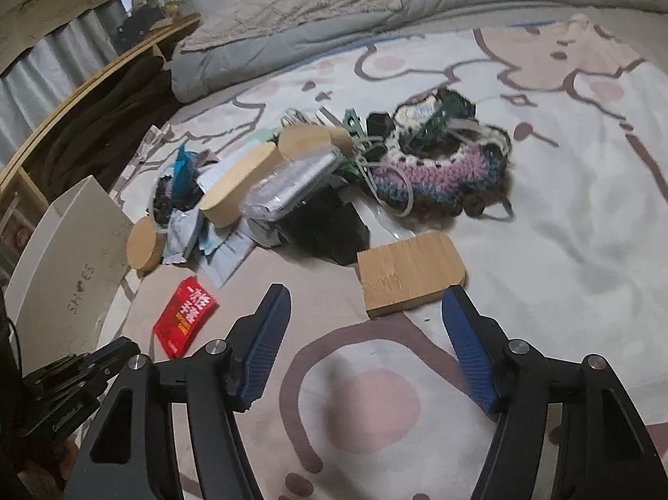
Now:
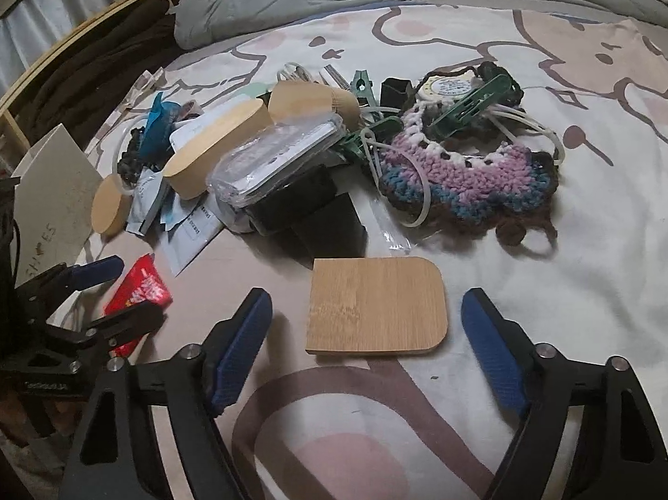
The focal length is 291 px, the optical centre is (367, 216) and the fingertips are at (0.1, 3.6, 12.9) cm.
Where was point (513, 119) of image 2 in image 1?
[467, 129]
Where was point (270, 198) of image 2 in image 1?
[294, 213]
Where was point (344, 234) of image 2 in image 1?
[353, 232]
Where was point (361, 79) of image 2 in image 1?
[351, 116]
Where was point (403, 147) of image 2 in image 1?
[389, 163]
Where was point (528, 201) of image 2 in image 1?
[487, 180]
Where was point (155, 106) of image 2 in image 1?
[180, 156]
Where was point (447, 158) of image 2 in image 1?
[421, 164]
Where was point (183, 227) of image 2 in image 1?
[221, 250]
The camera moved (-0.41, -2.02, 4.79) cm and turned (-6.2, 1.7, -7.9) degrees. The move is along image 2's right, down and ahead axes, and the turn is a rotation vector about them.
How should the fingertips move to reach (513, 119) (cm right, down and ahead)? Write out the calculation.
In image 1: (467, 129)
Lens distortion: too large to triangulate
Estimated depth ≈ 13.6 cm
Right of the camera ≈ 7.9 cm
Down from the camera ≈ -5.2 cm
Offset = (right, down, depth) − fingertips = (7.9, -5.2, 13.6) − (0.1, 3.6, 12.9) = (7.8, -8.8, 0.7) cm
Would closing now pinch that exact spot? no
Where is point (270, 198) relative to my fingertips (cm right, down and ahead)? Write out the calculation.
In image 1: (294, 213)
Lens distortion: small
Corrected for the turn = (294, 213) rotated by (6.2, -1.7, 7.9) degrees = (287, 170)
Shift in y = 170 − 198 = -28 px
Pixels from centre = 170 − 216 = -46 px
Depth = (focal length × move down − pixels from centre × move ahead) / shift = (291 × (-2.02) − (-46) × 4.79) / (-28) = (-587.82 − (-220.34)) / (-28) = -367.48 / (-28) = 13.1 cm
Right of the camera ≈ -4.6 cm
Down from the camera ≈ -0.8 cm
Offset = (right, down, depth) − fingertips = (-4.6, -0.8, 13.1) − (0.1, 3.6, 12.9) = (-4.7, -4.4, 0.2) cm
Would closing now pinch that exact spot? no
